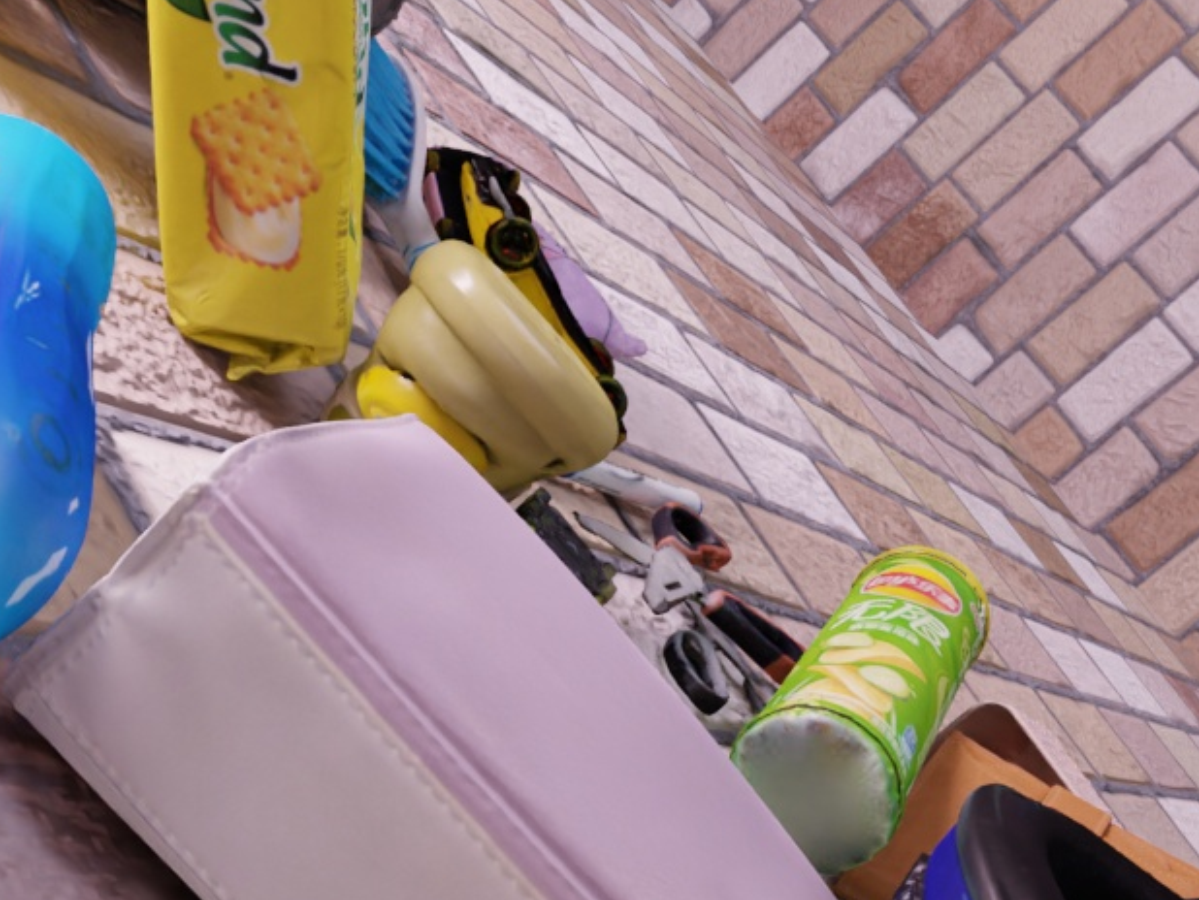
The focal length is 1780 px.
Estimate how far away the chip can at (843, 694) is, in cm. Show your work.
Opposite edges: (974, 573), (785, 826)
Physical size across the view ≈ 13.7 cm
Apparent size = √((974 - 785)² + (826 - 573)²) = 316 px
Depth = focal length × physical size / apparent size = 1780 × 13.7 / 316 = 77.2 cm
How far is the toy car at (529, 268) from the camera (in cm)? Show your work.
Opposite edges: (461, 151), (616, 447)
Physical size across the view ≈ 15.8 cm
Apparent size = √((616 - 461)² + (447 - 151)²) = 334 px
Depth = focal length × physical size / apparent size = 1780 × 15.8 / 334 = 84.2 cm
